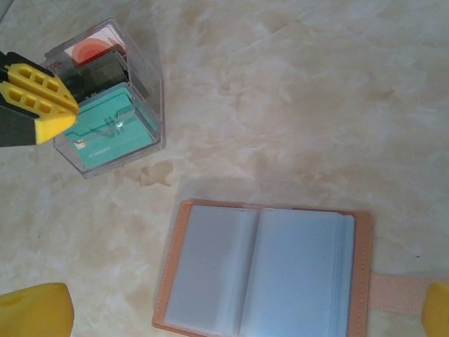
* **estimated width of the teal credit card:** 0.064 meters.
